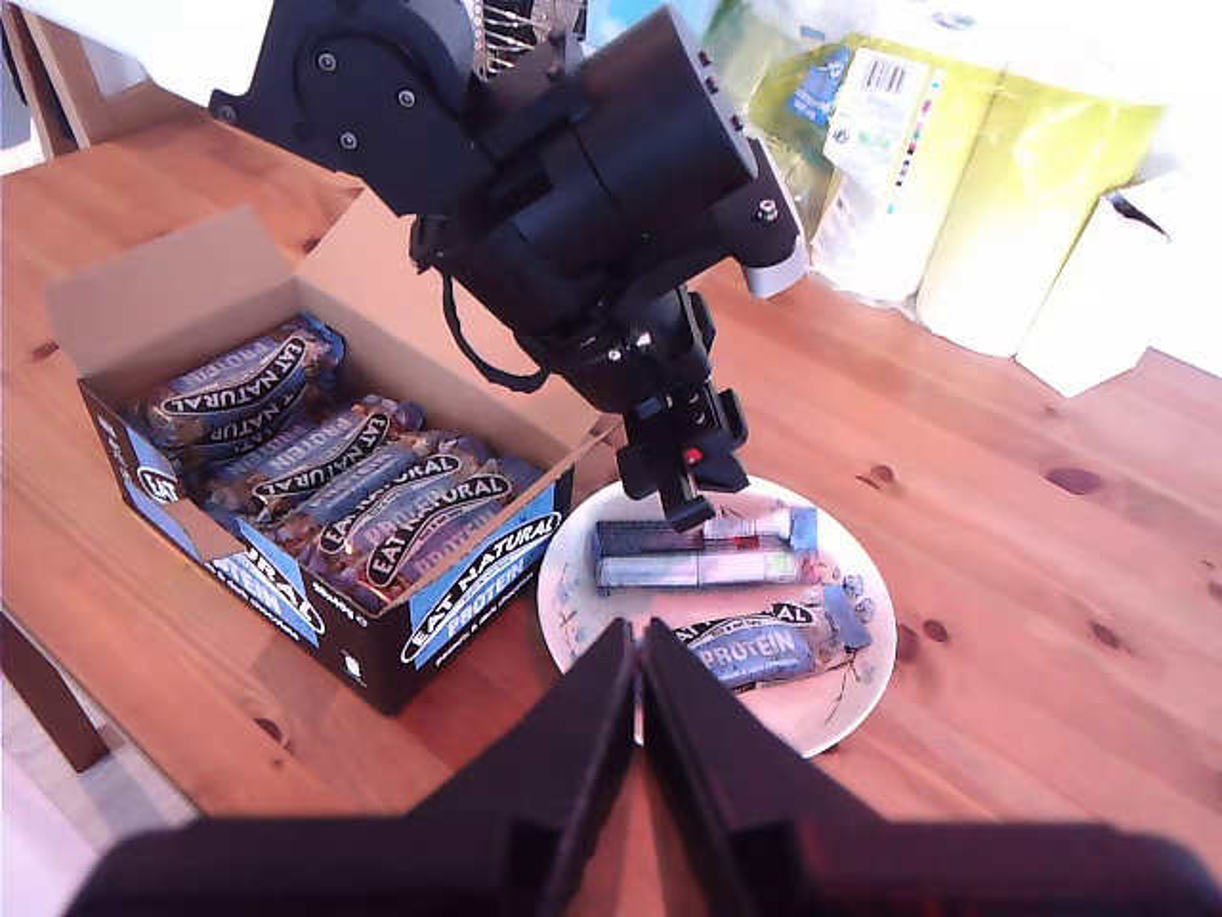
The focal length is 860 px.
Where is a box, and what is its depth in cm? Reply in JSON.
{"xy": [138, 319], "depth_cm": 48.3}
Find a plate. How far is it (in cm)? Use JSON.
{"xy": [816, 711], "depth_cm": 45.2}
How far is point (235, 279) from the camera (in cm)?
52.5
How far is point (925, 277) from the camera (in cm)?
73.2
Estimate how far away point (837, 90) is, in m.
0.667
